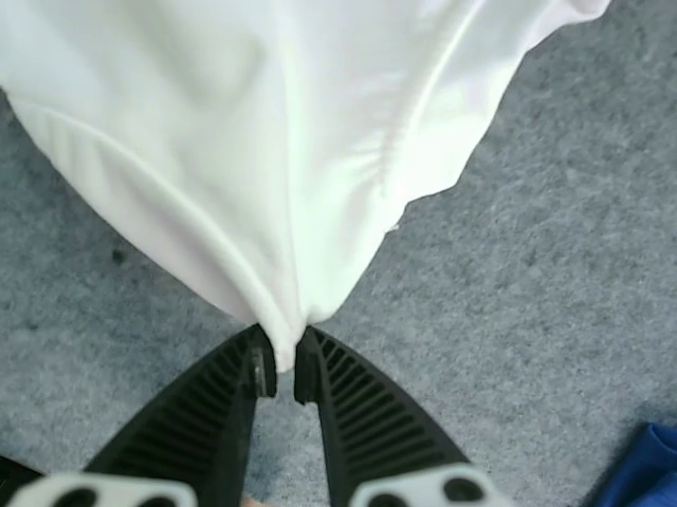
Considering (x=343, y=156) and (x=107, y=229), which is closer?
(x=343, y=156)

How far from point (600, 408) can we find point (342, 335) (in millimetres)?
139

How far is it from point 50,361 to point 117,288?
0.179ft

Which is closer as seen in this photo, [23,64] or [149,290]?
[23,64]

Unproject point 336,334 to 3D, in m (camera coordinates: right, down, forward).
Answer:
(0.003, 0.042, 0.233)

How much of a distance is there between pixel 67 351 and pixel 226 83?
15.5 cm

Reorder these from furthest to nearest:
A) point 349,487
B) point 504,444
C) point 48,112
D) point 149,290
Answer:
1. point 504,444
2. point 149,290
3. point 48,112
4. point 349,487

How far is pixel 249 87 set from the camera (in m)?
0.167

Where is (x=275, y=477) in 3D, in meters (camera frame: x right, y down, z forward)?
(-0.030, 0.124, 0.260)

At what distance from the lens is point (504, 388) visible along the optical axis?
243mm

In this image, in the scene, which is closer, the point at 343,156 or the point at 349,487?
the point at 349,487

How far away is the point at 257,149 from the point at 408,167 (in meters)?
0.058

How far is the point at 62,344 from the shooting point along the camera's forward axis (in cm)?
23.2

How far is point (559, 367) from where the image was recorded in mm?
239

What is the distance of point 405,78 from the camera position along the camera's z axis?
17.7 cm

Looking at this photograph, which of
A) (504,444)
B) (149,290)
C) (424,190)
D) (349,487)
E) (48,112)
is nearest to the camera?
(349,487)

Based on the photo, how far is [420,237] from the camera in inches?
8.49

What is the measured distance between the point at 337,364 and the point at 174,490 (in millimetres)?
47

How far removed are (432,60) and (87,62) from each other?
120mm

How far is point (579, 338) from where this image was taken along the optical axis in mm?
234

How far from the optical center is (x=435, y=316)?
0.229 m

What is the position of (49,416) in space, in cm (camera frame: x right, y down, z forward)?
(-14.4, 8.6, 24.6)

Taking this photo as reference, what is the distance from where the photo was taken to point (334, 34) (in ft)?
0.565
